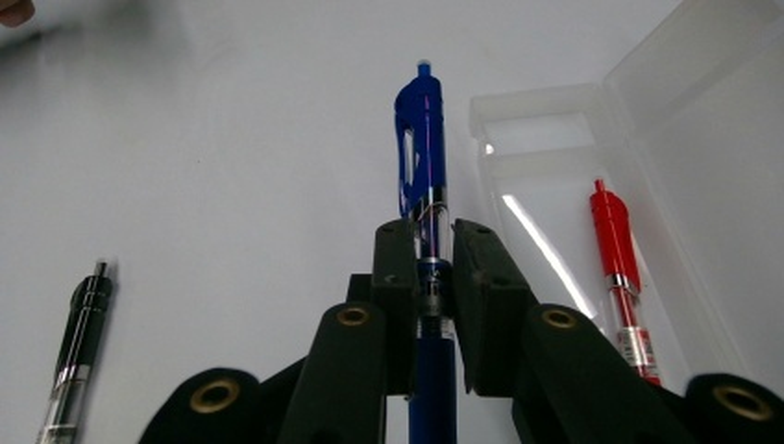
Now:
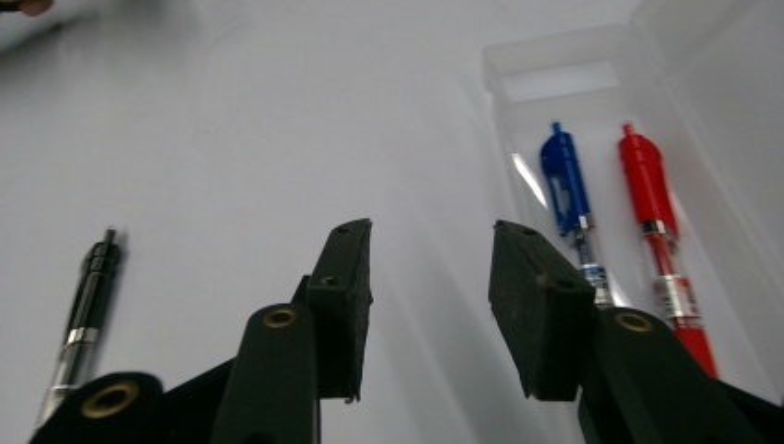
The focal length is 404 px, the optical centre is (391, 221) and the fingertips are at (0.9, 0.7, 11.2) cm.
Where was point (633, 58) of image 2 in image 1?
[606, 118]
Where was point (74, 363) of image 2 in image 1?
[67, 401]
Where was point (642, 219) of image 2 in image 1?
[609, 271]
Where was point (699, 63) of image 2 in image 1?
[663, 133]
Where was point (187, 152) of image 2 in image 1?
[178, 181]
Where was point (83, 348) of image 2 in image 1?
[75, 386]
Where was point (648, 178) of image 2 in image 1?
[615, 233]
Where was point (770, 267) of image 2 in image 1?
[714, 322]
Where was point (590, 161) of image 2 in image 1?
[565, 214]
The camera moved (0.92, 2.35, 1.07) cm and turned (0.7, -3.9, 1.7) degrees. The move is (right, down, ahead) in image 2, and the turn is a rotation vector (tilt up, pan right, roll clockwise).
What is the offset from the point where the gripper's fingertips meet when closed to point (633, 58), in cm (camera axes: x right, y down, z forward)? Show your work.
Match in image 1: (606, 118)
Lens distortion: small
With the camera's turn undone = (606, 118) rotated by (-0.7, 3.9, -1.7) degrees = (639, 112)
Parallax in y = 112 - 58 = 54 px
Pixels from centre = 112 - 221 = -109 px
Depth = (focal length · move down - pixels from centre · move ahead) / parallax = (404 · 2.35 - (-109) · 1.07) / 54 = (949.4 - (-116.63)) / 54 = 1066.03 / 54 = 19.7 cm
Right of the camera ≈ 11.9 cm
Down from the camera ≈ -8.1 cm
From the fingertips = (right, down, depth) - fingertips = (11.9, -8.1, 19.7) - (0.9, 0.7, 11.2) = (11.0, -8.8, 8.5) cm
Would the fingertips close on that exact spot? no
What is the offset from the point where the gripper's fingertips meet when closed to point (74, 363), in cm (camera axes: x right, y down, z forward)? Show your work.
Match in image 1: (67, 401)
Lens distortion: small
With the camera's turn undone = (67, 401) rotated by (-0.7, 3.9, -1.7) degrees = (113, 407)
Parallax in y = 407 - 363 = 44 px
Pixels from centre = 407 - 221 = 186 px
Depth = (focal length · move down - pixels from centre · move ahead) / parallax = (404 · 2.35 - 186 · 1.07) / 44 = (949.4 - 199.02) / 44 = 750.38 / 44 = 17.1 cm
Right of the camera ≈ -13.6 cm
Down from the camera ≈ 6.0 cm
From the fingertips = (right, down, depth) - fingertips = (-13.6, 6.0, 17.1) - (0.9, 0.7, 11.2) = (-14.5, 5.3, 5.9) cm
Would the fingertips close on that exact spot? no
